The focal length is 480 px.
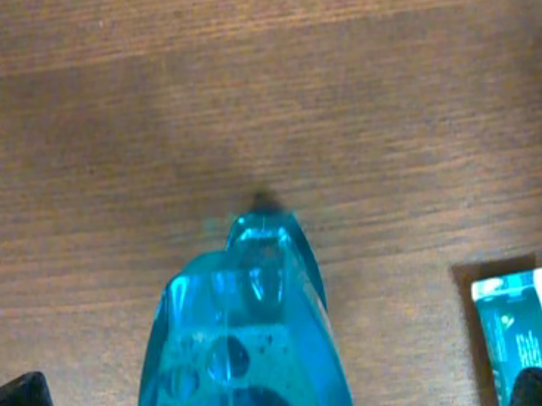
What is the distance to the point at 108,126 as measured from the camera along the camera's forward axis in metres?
0.207

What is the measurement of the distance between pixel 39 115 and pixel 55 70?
20 millimetres

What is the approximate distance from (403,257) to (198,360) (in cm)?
14.8

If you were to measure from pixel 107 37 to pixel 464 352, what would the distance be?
0.670 feet

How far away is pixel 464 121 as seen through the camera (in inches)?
7.85

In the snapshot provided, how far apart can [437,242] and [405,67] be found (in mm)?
75

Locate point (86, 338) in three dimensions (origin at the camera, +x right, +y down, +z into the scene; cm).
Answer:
(-8.2, 6.0, 21.3)

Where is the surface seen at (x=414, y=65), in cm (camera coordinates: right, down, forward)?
(5.9, -5.7, 19.9)

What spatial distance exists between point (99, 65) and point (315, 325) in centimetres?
16.9

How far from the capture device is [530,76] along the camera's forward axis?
197 millimetres

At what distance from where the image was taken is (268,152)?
8.05 inches

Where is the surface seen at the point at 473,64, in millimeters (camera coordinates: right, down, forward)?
(84, -57, 198)

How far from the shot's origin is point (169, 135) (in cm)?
20.6

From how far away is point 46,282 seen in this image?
0.212 m

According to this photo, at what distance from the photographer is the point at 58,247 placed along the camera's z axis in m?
0.211

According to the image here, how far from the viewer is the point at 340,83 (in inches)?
7.93

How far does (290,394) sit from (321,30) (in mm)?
165

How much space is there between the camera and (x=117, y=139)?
207mm
